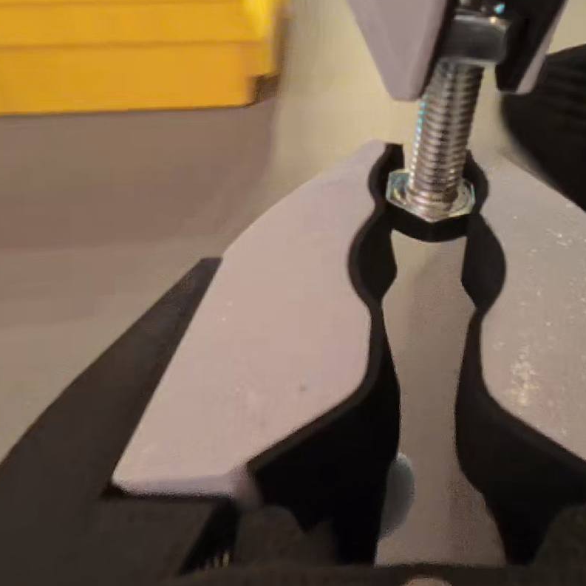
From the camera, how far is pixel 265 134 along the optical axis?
35.5cm

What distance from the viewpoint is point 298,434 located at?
0.236ft

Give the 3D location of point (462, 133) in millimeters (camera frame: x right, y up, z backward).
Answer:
(29, 28, -96)

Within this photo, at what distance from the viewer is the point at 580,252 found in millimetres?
87

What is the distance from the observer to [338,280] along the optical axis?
9.0 centimetres

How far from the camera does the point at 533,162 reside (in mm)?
318

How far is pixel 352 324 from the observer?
0.274 feet

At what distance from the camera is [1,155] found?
371 millimetres

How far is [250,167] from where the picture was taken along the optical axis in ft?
1.13

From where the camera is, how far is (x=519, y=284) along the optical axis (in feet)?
0.28
